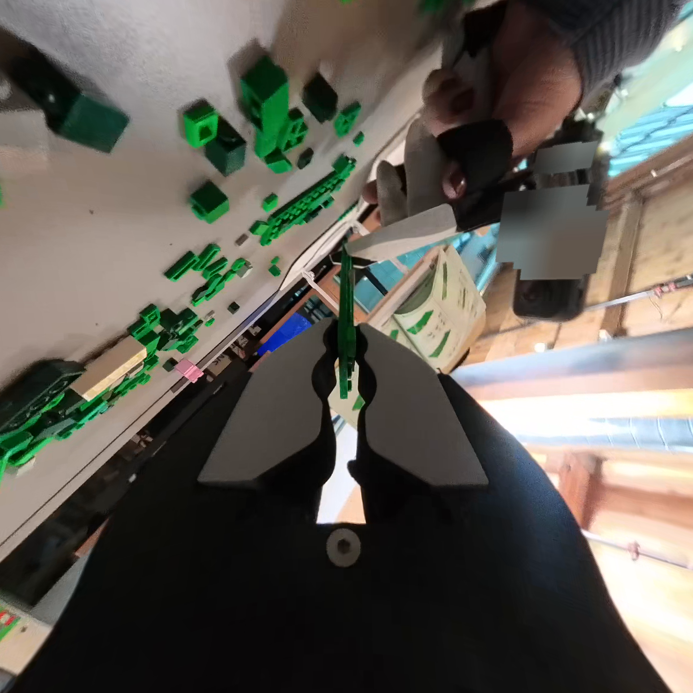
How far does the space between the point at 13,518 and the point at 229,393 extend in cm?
35.8

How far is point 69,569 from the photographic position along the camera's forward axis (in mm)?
2790

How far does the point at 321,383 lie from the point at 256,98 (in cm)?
8.1

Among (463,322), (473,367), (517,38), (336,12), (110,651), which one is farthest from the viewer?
(473,367)

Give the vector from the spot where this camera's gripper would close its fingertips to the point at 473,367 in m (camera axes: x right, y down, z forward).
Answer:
(1.287, 0.227, 2.798)

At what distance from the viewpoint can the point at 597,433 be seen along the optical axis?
1816 millimetres

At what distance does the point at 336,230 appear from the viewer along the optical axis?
47.4cm

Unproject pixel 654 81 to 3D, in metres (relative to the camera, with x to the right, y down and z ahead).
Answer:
(4.452, -3.837, 4.202)

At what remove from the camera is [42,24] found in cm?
4.0

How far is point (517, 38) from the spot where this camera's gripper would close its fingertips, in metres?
0.168

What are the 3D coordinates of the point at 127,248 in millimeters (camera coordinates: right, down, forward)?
(-70, -31, 93)

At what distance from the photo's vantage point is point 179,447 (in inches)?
2.76

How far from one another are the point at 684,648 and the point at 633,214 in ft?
16.969

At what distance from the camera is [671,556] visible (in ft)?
6.003

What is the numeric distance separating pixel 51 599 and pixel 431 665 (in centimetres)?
443.5

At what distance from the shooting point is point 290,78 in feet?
0.299

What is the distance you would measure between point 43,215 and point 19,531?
513mm

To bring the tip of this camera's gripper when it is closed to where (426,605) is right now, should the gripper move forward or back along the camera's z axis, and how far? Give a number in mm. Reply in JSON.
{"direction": "back", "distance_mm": 100}

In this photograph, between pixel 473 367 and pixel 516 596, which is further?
pixel 473 367

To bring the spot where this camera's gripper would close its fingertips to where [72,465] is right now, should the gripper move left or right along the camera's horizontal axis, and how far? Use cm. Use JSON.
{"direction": "left", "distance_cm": 28.3}

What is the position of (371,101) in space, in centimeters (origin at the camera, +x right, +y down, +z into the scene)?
(1.4, -13.6, 16.1)

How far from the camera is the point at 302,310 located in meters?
2.369

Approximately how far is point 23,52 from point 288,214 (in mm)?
157

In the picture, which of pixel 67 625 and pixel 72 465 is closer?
pixel 67 625

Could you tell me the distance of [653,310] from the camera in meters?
3.148

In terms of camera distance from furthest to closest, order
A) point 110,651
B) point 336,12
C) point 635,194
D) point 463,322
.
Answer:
point 635,194, point 463,322, point 336,12, point 110,651

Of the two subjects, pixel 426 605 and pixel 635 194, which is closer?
pixel 426 605
